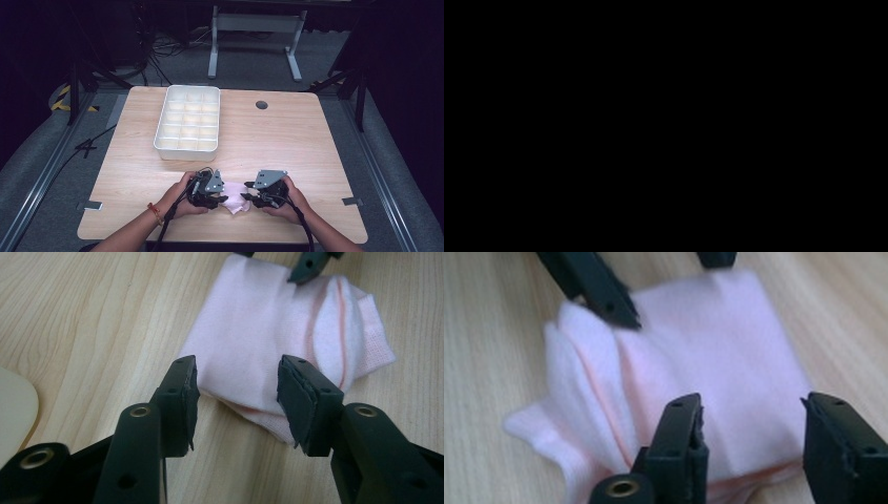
### The cloth seen at (694,363) is how far from the camera?
(A) 0.230 meters (B) 0.114 meters
B

### Tell me how far it is between the surface at (493,266) and the cloth seen at (694,363).
(A) 0.112 meters (B) 0.219 meters
A

### I'm trying to figure out how much farther back the surface at (493,266) is than the surface at (725,320). Any idea?
(A) 0.050 meters (B) 0.027 meters
A

### Report the depth value at the surface at (539,302).
(A) 0.093 meters (B) 0.167 meters (C) 0.029 meters (D) 0.052 meters
B

### I'd like the distance from the camera to the surface at (529,441).
(A) 0.041 meters (B) 0.065 meters (C) 0.103 meters
C

### Estimate the distance between the camera and the surface at (852,311).
(A) 0.024 meters (B) 0.161 meters (C) 0.045 meters (D) 0.085 meters
B

### So how far away from us is the surface at (554,254) in this picture?
(A) 0.125 meters (B) 0.273 meters
A

